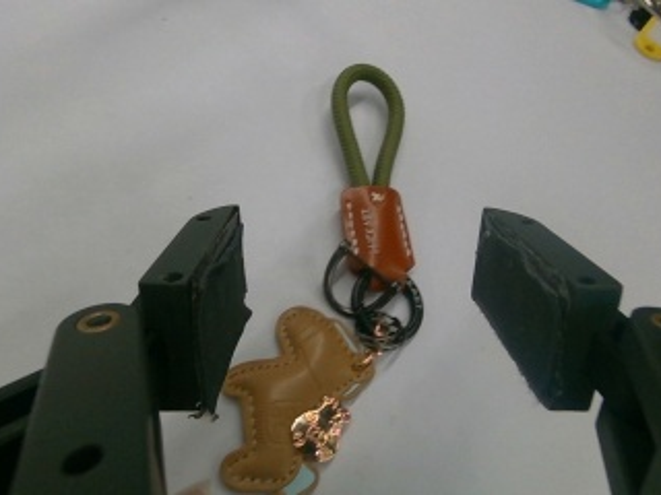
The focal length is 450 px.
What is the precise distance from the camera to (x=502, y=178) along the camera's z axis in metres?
0.203

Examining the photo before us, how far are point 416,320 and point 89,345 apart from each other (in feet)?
0.375

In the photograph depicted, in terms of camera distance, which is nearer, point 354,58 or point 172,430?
point 172,430

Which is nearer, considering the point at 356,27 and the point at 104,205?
the point at 104,205

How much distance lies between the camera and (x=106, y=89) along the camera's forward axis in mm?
181

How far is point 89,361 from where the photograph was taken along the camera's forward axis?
62mm

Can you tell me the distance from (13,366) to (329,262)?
0.102 meters

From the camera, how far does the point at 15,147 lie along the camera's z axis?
0.161m

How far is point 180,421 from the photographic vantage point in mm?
132

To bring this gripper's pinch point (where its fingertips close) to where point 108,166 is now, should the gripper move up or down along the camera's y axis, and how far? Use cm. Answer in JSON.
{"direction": "up", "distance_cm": 2.6}

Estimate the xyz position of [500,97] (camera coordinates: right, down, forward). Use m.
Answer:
(0.087, -0.077, 0.228)

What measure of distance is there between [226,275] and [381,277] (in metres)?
0.077

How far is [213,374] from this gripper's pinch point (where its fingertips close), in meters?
0.046

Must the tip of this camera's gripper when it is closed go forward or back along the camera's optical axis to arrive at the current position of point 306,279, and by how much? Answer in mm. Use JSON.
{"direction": "forward", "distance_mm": 53}

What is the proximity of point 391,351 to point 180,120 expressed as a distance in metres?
0.123

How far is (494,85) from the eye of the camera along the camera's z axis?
232 millimetres

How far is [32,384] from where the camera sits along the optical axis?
0.216 feet

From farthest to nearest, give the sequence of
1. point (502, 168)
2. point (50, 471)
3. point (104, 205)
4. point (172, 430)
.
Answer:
1. point (502, 168)
2. point (104, 205)
3. point (172, 430)
4. point (50, 471)

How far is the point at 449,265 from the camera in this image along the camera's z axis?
176mm

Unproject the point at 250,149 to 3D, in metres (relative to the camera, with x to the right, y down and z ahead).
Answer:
(-0.032, -0.040, 0.182)

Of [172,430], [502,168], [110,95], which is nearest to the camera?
[172,430]

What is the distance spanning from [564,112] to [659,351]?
0.204 meters

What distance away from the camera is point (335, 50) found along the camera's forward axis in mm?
219

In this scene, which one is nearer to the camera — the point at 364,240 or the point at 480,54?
the point at 364,240

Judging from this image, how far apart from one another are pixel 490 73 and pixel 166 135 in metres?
0.168

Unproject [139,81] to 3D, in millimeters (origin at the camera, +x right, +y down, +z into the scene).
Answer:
(-80, -69, 186)

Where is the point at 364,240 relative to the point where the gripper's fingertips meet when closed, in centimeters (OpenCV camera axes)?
(0.7, 0.2, 5.2)
